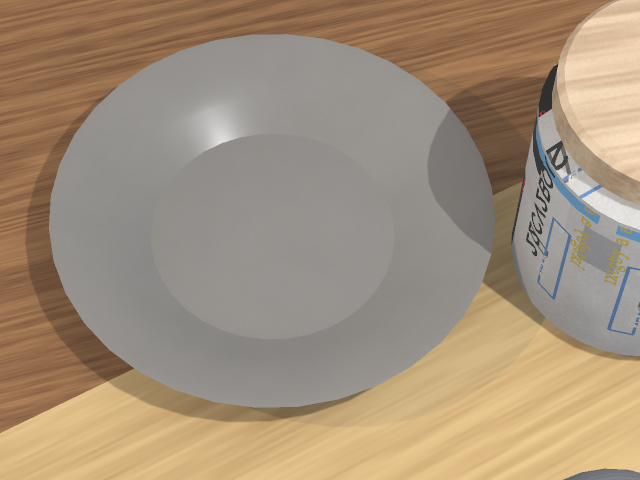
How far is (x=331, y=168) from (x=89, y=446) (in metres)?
0.13

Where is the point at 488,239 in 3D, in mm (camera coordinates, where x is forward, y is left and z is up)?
(560, -55, 0)

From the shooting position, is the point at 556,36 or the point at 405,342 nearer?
the point at 405,342

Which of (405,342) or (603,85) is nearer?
(603,85)

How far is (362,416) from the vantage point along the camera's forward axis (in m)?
0.55

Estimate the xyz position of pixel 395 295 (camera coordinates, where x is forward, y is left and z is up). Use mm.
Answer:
(561, -25, -18)

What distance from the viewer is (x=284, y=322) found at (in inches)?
22.02

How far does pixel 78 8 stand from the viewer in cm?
63.4

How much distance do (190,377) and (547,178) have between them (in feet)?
0.42

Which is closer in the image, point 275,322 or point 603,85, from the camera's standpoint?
point 603,85

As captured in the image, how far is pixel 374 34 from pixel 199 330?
143 mm

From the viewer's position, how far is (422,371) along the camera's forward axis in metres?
0.56

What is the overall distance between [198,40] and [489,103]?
0.11m

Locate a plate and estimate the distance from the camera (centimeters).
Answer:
(271, 220), 58.1 centimeters

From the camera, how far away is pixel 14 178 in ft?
1.95

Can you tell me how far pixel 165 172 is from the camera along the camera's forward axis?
589mm

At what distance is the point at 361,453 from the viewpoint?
0.54m

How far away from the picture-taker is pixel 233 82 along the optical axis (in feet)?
1.97
